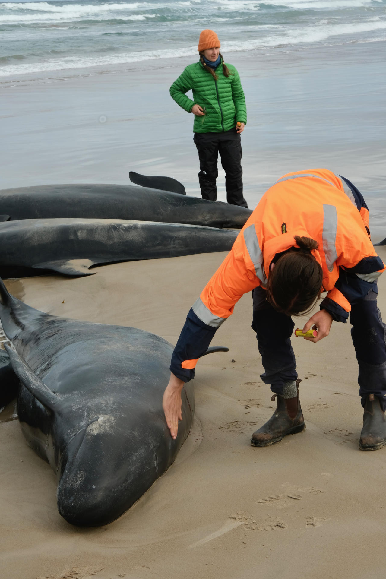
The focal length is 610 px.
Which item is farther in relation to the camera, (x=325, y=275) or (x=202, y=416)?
(x=202, y=416)

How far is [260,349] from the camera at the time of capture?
3525 millimetres

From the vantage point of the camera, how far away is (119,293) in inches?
250

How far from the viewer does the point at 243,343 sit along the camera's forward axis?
16.4 ft

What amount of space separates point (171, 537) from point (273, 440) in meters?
0.98

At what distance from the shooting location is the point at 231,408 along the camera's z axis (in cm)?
395

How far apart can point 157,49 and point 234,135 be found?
23710mm

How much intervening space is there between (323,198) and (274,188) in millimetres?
273

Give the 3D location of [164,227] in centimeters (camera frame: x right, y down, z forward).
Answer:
(-35, -77, 758)

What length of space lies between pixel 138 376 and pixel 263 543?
131 centimetres

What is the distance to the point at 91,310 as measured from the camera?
19.7ft

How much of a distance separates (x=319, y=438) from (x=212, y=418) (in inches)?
28.1

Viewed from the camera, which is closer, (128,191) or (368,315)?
(368,315)

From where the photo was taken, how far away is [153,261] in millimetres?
7195

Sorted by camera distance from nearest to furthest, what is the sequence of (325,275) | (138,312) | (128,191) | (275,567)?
(275,567) → (325,275) → (138,312) → (128,191)

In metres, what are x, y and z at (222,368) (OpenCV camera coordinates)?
(0.22, 0.59, 4.55)

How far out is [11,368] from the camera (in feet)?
14.1

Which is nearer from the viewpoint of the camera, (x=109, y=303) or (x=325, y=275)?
(x=325, y=275)

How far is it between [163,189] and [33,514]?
6.41 metres

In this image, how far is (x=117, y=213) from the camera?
8.27m

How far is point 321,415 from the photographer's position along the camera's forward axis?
374 centimetres

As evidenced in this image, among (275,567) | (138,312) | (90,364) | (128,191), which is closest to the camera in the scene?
(275,567)

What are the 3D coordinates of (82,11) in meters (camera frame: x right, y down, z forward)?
(-8.37, -21.15, 46.41)
